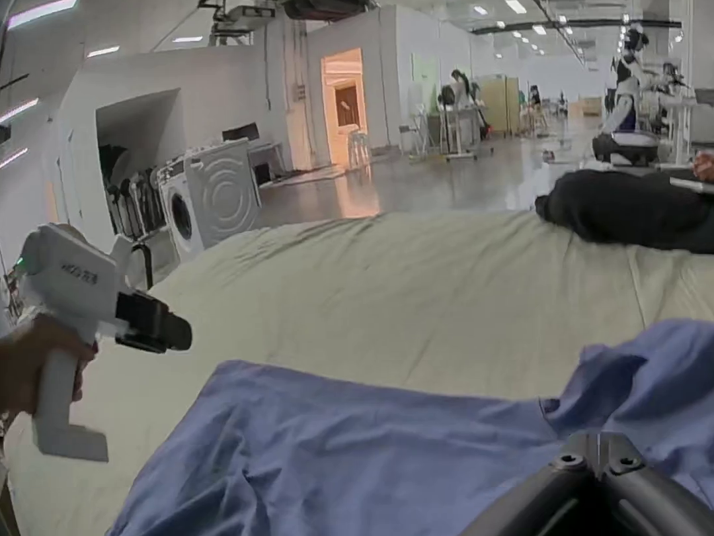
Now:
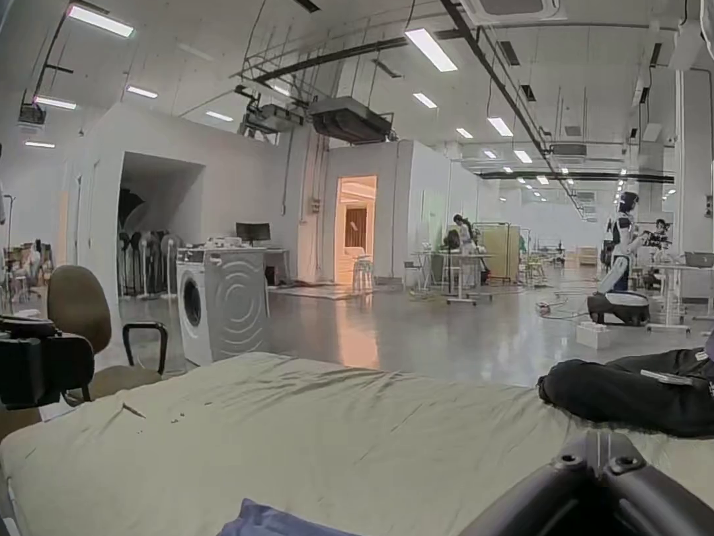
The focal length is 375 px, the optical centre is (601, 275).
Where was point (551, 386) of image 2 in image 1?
[553, 203]
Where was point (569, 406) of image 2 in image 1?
[573, 223]
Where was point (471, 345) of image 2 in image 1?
[475, 197]
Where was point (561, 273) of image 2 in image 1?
[564, 123]
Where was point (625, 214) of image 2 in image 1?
[630, 52]
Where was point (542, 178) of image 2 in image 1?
[539, 28]
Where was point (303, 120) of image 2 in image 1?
[275, 11]
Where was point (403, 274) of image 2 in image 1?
[400, 140]
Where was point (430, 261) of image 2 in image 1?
[427, 123]
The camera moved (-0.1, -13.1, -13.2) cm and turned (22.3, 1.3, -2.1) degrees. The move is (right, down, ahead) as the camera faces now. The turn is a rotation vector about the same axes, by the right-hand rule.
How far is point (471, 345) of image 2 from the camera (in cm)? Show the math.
Same point in image 1: (475, 197)
Lens distortion: small
Without the rotation = (475, 197) rotated by (-22.3, -1.3, 2.1) degrees = (466, 340)
Parallax in x = 466 - 471 = -5 px, too small to triangulate
Depth ≈ 338.4 cm
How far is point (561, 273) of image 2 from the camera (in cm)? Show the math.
Same point in image 1: (564, 123)
Lens distortion: too large to triangulate
Depth ≈ 698.7 cm
